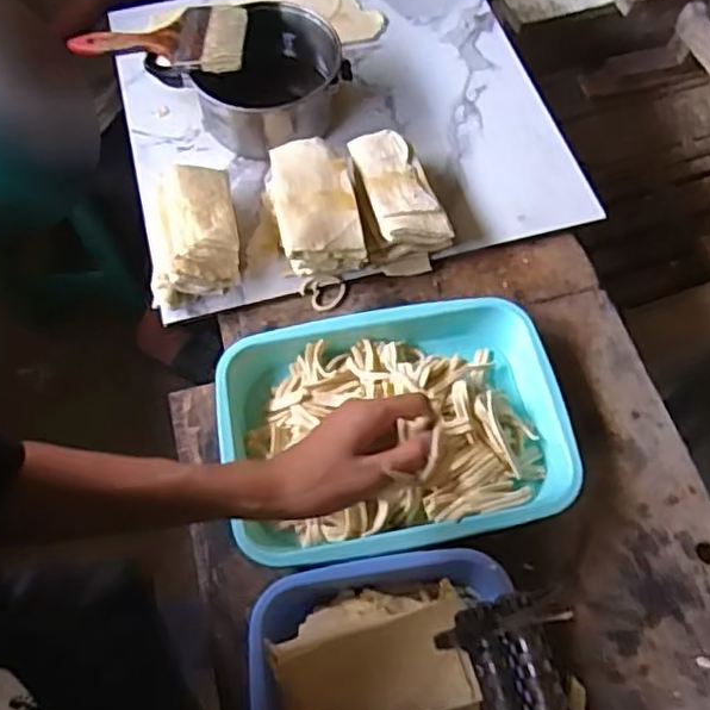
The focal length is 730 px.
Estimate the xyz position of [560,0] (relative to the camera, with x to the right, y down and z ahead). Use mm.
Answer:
(361, -623, 1258)

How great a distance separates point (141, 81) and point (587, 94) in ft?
2.851

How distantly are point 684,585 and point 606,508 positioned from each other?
0.289 feet

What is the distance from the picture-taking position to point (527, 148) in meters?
0.846

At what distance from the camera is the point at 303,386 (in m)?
0.689

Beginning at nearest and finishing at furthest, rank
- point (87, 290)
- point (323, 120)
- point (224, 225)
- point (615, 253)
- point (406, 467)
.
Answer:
1. point (406, 467)
2. point (224, 225)
3. point (323, 120)
4. point (615, 253)
5. point (87, 290)

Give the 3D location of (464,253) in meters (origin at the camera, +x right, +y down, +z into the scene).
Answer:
(0.118, -0.111, 0.789)

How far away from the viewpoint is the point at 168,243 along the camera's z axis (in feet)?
2.381

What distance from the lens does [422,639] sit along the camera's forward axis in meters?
0.538

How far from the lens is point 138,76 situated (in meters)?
0.883

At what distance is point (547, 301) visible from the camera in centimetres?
76.9

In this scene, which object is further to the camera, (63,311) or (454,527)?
(63,311)

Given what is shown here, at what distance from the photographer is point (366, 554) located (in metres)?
0.617

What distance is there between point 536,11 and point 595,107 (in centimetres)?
21.2

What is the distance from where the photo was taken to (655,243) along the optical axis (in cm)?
121.5

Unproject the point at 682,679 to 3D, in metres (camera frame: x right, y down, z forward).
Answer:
(0.269, 0.267, 0.616)

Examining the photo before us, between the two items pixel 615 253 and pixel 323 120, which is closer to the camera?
pixel 323 120

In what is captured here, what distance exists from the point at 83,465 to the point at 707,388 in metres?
0.949

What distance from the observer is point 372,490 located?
1.582ft

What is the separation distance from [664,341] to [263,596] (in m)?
0.748

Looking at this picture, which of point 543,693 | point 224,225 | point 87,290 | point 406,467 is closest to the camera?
point 543,693

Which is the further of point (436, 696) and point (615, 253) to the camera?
point (615, 253)

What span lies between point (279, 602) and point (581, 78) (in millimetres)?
1176
